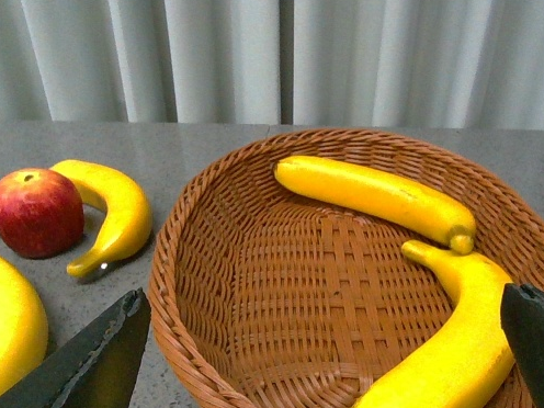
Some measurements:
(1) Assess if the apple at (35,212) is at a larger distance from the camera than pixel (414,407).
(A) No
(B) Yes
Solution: (B) Yes
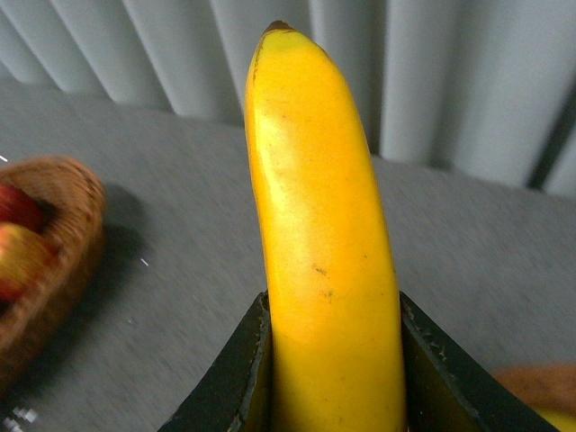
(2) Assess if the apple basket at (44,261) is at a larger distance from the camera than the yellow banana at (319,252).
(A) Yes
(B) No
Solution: (A) Yes
